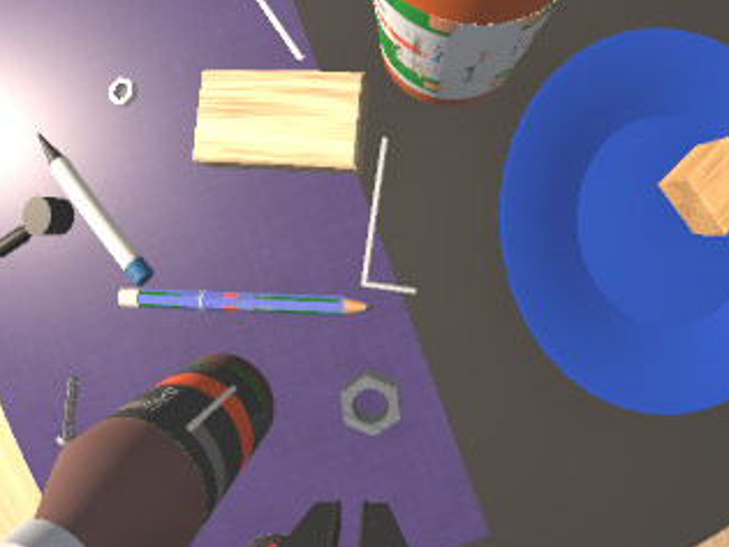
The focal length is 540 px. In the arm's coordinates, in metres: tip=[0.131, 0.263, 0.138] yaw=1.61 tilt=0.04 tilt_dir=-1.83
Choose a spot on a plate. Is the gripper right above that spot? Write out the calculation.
Plate: at (632, 246)
Going straight down, the gripper lands at: (378, 381)
Offset right in the picture ≈ 0.120 m
Offset up in the picture ≈ 0.059 m
Picture right, in the arm's axes = (cos(yaw), sin(yaw)) = (cos(1.61), sin(1.61)) = (-0.039, 0.999)
Picture up, in the arm's axes = (-sin(yaw), cos(yaw)) = (-0.999, -0.039)
Move = offset right × picture right + offset up × picture up = 0.120 × (-0.039, 0.999) + 0.059 × (-0.999, -0.039) = (-0.064, 0.118) m
Goal = tip + move = (0.131, 0.263) + (-0.064, 0.118) = (0.067, 0.381) m
Distance to move = √((-0.064)² + 0.118²) = 0.134 m
Lined up (within 0.02 m)? 0.134 ≥ 0.02, so no
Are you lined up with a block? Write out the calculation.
Block: at (283, 121)
Going straight down, the gripper lands at: (378, 381)
Offset right in the picture ≈ -0.038 m
Offset up in the picture ≈ 0.113 m
Picture right, in the arm's axes = (cos(yaw), sin(yaw)) = (cos(1.61), sin(1.61)) = (-0.039, 0.999)
Picture up, in the arm's axes = (-sin(yaw), cos(yaw)) = (-0.999, -0.039)
Move = offset right × picture right + offset up × picture up = -0.038 × (-0.039, 0.999) + 0.113 × (-0.999, -0.039) = (-0.111, -0.042) m
Goal = tip + move = (0.131, 0.263) + (-0.111, -0.042) = (0.020, 0.221) m
Distance to move = √((-0.111)² + (-0.042)²) = 0.119 m
Lined up (within 0.02 m)? 0.119 ≥ 0.02, so no
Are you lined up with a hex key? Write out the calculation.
Hex key: at (371, 230)
Going straight down, the gripper lands at: (378, 381)
Offset right in the picture ≈ -0.003 m
Offset up in the picture ≈ 0.066 m
Picture right, in the arm's axes = (cos(yaw), sin(yaw)) = (cos(1.61), sin(1.61)) = (-0.039, 0.999)
Picture up, in the arm's axes = (-sin(yaw), cos(yaw)) = (-0.999, -0.039)
Move = offset right × picture right + offset up × picture up = -0.003 × (-0.039, 0.999) + 0.066 × (-0.999, -0.039) = (-0.066, -0.006) m
Goal = tip + move = (0.131, 0.263) + (-0.066, -0.006) = (0.065, 0.257) m
Distance to move = √((-0.066)² + (-0.006)²) = 0.066 m
Lined up (within 0.02 m)? 0.066 ≥ 0.02, so no
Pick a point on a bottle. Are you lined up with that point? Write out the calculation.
Bottle: at (133, 494)
Going straight down, the gripper lands at: (378, 381)
Offset right in the picture ≈ -0.063 m
Offset up in the picture ≈ -0.004 m
Picture right, in the arm's axes = (cos(yaw), sin(yaw)) = (cos(1.61), sin(1.61)) = (-0.039, 0.999)
Picture up, in the arm's axes = (-sin(yaw), cos(yaw)) = (-0.999, -0.039)
Move = offset right × picture right + offset up × picture up = -0.063 × (-0.039, 0.999) + (-0.004) × (-0.999, -0.039) = (0.006, -0.063) m
Goal = tip + move = (0.131, 0.263) + (0.006, -0.063) = (0.137, 0.200) m
Distance to move = √(0.006² + (-0.063)²) = 0.063 m
Lined up (within 0.02 m)? 0.063 ≥ 0.02, so no
